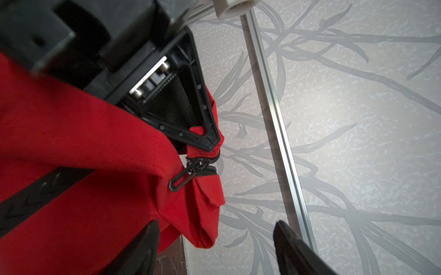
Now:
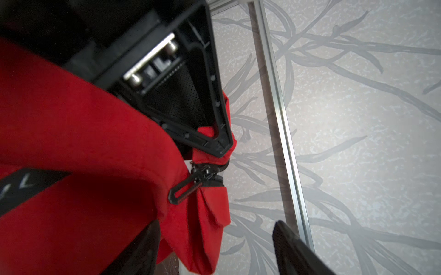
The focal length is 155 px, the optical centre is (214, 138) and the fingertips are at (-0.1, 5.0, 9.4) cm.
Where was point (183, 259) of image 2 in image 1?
[188, 236]
